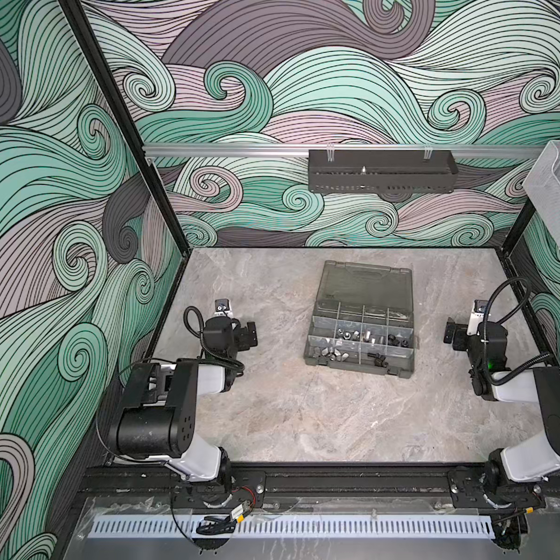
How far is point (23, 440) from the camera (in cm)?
62.2
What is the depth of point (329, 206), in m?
1.141
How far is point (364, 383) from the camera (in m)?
0.910
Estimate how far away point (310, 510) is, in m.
0.726
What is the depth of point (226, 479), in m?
0.670
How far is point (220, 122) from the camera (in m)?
0.933
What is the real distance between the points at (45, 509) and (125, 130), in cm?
88.3
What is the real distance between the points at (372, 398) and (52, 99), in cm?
97.4
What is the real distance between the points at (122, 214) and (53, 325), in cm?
35.0
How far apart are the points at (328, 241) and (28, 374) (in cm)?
89.2
